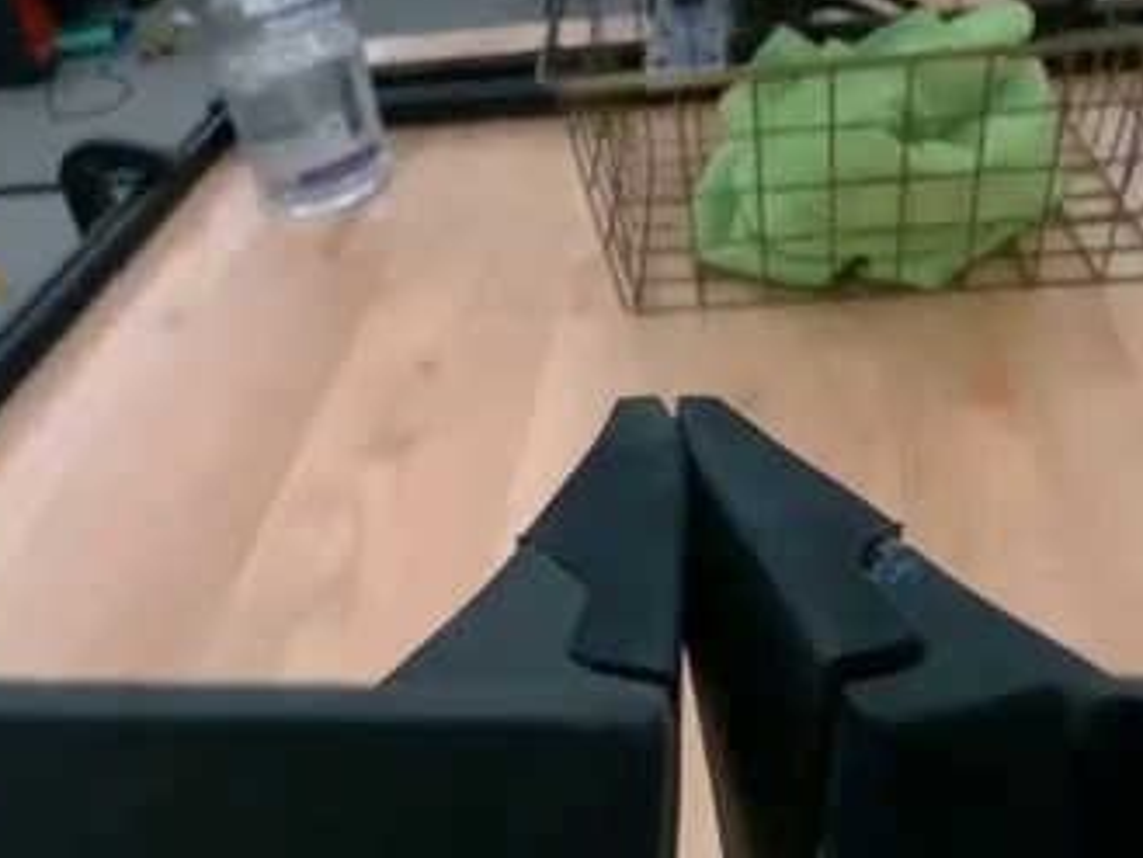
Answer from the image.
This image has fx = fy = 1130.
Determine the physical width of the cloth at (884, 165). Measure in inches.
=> 6.0 in.
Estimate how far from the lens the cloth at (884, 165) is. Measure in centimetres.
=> 45.8 cm.
